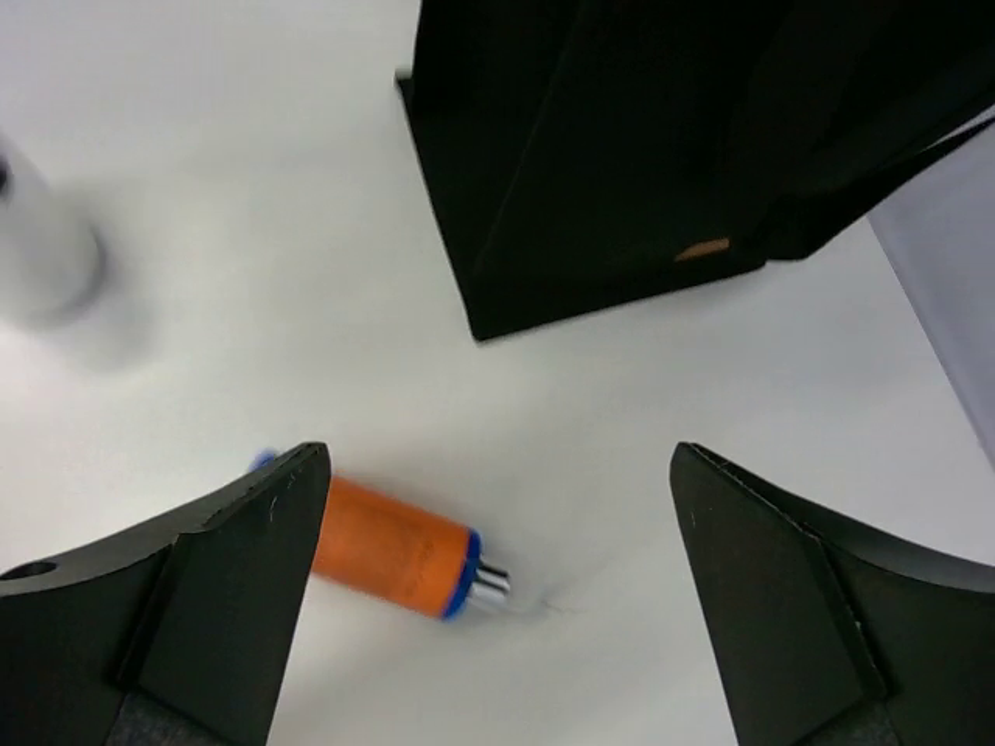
How far past the fingertips, in the pointing direction, is the orange blue-capped bottle? Roughly is fine.
Answer: Approx. 60 millimetres.
Tell me the sideways offset of the orange blue-capped bottle relative to the end effector. Roughly is fine.
Answer: Left: 59 millimetres.
